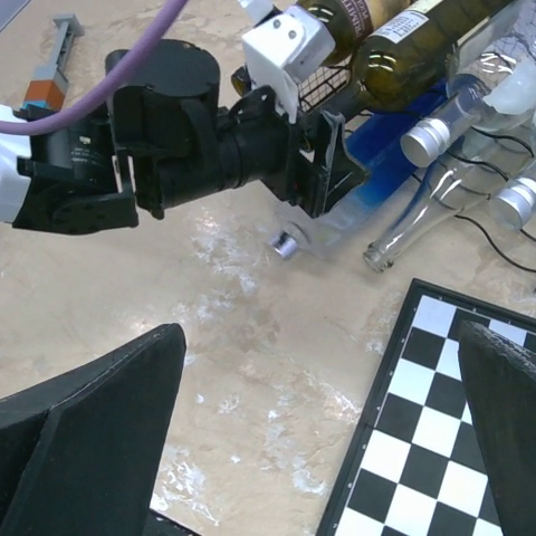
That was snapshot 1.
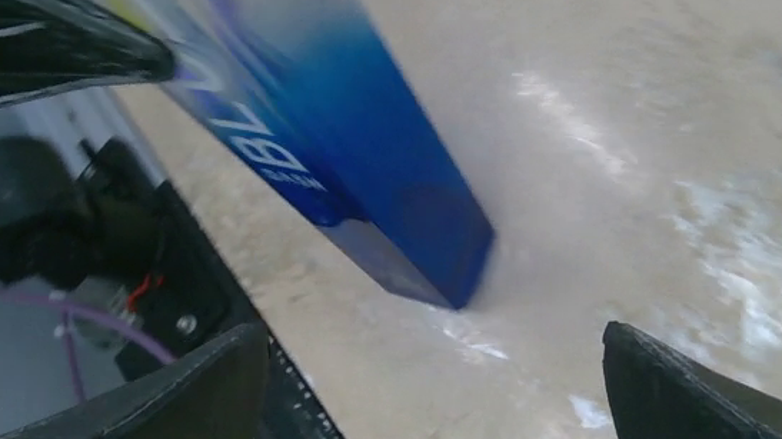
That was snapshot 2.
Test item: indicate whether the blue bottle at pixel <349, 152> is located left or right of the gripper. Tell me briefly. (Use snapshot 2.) Confirmed: left.
